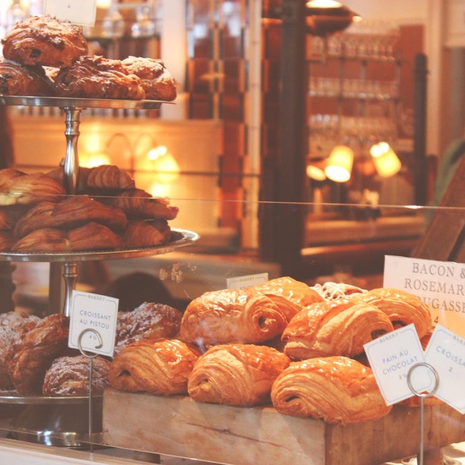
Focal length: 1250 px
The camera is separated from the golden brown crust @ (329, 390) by 1.25 meters.
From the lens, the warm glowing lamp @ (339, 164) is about 3.99 meters away.
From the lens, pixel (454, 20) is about 3.74 meters away.
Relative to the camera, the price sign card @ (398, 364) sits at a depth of 1.26 meters.
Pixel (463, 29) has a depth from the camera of 3.74 meters.
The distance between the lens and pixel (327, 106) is 4.01 meters.
